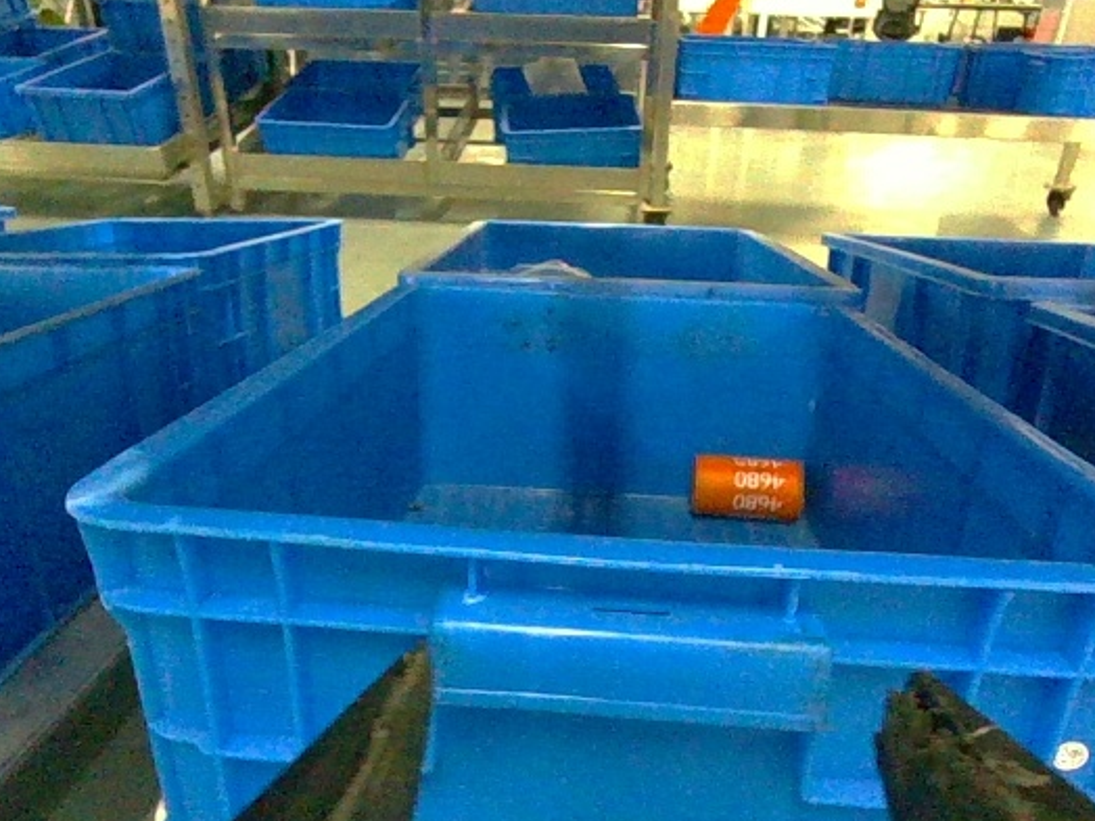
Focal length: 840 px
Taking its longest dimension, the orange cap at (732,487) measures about 3 in.
